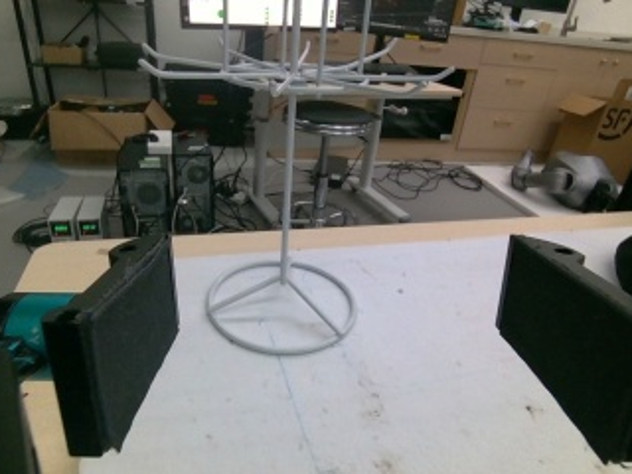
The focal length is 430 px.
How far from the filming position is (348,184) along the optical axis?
237.3 cm

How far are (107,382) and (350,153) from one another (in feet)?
9.17

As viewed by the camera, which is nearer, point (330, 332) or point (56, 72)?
point (330, 332)

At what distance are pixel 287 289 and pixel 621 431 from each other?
365mm

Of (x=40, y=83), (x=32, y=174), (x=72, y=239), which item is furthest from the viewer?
(x=40, y=83)

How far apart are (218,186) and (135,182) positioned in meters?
0.70

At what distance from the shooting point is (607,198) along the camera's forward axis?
2.40m

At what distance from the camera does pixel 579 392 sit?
3.09 inches

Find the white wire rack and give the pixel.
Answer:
(285, 198)

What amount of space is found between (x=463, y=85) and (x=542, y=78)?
21.26 inches

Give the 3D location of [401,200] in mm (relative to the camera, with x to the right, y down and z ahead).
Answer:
(461, -197, 2344)

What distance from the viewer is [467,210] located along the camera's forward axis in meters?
2.31

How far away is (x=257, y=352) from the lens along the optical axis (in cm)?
34.5

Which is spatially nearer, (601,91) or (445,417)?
(445,417)

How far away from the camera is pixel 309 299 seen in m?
0.38

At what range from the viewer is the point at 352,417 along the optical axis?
30.0cm

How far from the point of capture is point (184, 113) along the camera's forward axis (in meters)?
2.73

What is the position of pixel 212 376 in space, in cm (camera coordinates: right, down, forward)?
(-7.8, 10.5, 31.8)
